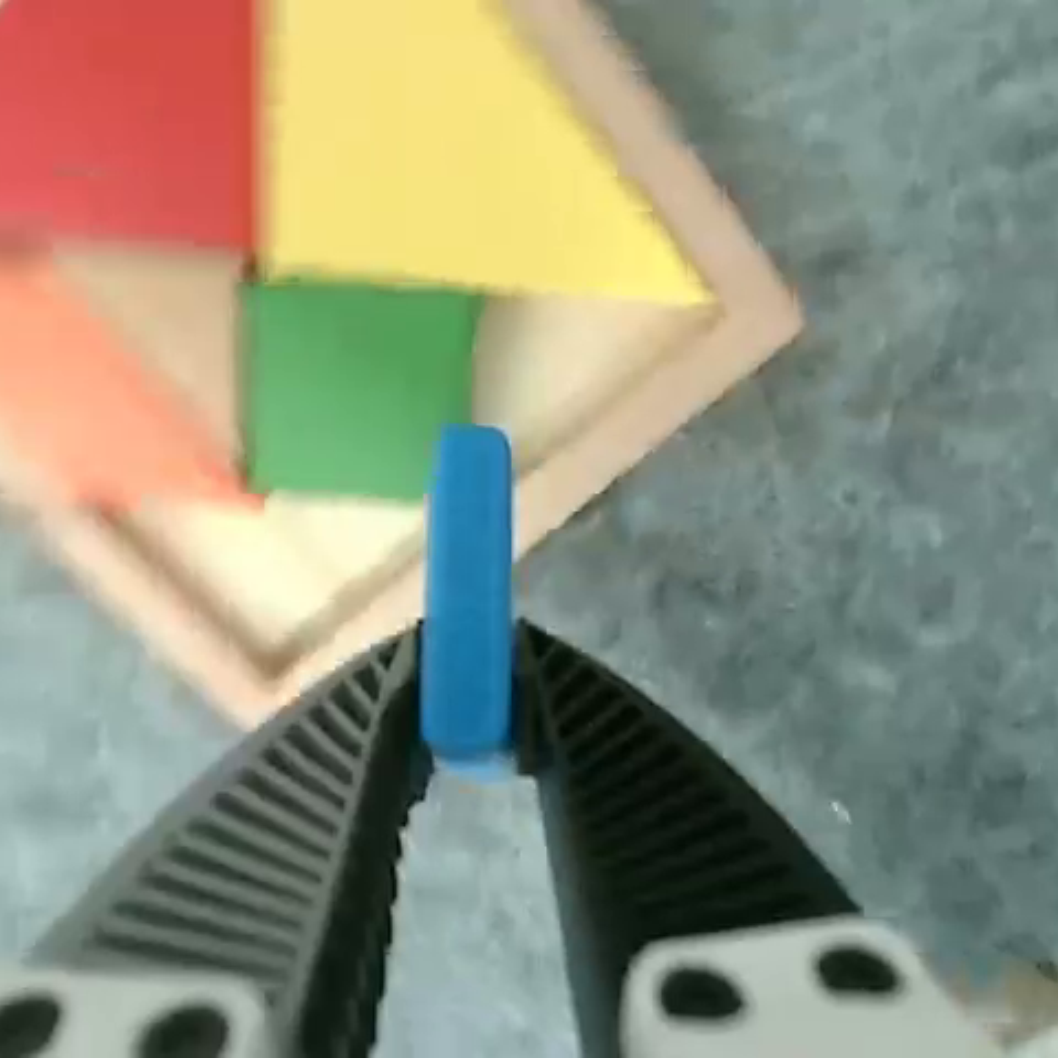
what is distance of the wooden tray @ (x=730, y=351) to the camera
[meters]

Around 0.159 meters.

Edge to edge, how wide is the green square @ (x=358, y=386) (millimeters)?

It measures about 37 millimeters.

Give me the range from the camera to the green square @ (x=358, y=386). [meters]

Depth: 0.164 meters.

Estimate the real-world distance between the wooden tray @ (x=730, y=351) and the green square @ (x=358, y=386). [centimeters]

That's roughly 6.1 centimeters.

